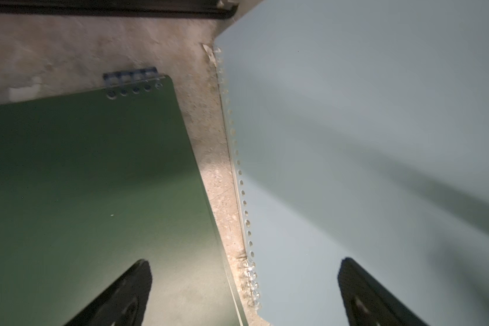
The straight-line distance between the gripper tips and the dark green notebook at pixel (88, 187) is 0.145 m.
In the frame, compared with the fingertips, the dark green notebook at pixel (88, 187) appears higher.
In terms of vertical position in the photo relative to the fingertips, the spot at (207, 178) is further up.
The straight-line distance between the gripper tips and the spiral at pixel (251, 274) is 0.128 m.
